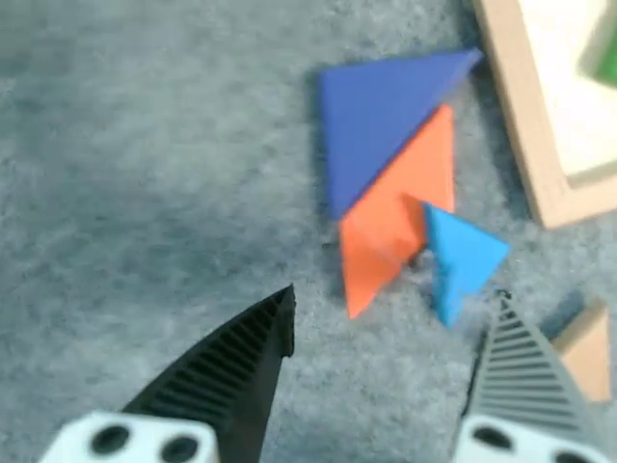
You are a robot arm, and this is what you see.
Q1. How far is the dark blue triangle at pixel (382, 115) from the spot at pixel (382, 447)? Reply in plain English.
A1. The actual distance between the dark blue triangle at pixel (382, 115) and the spot at pixel (382, 447) is close to 123 mm.

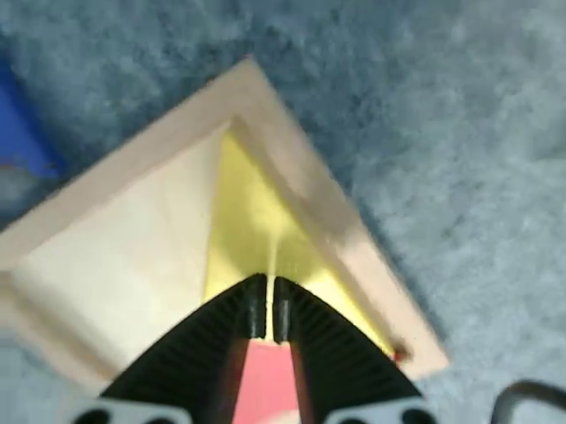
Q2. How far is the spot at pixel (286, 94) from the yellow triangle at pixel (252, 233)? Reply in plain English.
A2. The actual distance between the spot at pixel (286, 94) and the yellow triangle at pixel (252, 233) is close to 41 mm.

